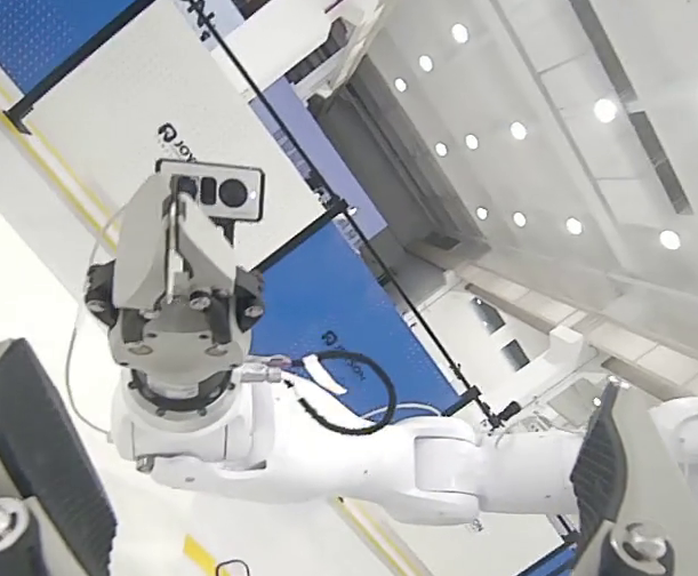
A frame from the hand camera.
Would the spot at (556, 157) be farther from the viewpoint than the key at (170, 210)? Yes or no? yes
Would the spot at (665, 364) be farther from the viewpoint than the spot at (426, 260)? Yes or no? no
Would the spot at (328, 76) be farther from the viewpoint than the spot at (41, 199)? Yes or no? yes
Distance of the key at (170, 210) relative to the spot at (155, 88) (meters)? ~3.10 meters
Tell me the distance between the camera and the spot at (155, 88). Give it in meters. ~3.00 meters
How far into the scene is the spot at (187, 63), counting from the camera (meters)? ~2.99 meters
